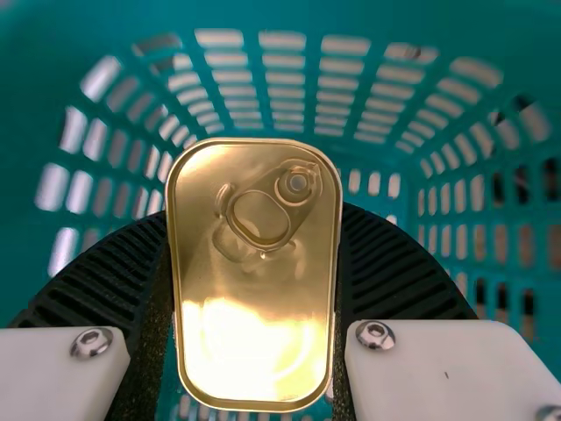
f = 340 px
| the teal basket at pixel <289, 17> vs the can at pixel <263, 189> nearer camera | the can |
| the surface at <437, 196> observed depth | 10.3 in |
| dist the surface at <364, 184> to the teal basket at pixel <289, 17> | 7.0 in |
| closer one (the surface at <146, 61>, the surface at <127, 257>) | the surface at <127, 257> |
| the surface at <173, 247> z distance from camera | 4.2 in |
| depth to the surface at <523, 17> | 5.5 in |
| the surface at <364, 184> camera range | 12.3 in |
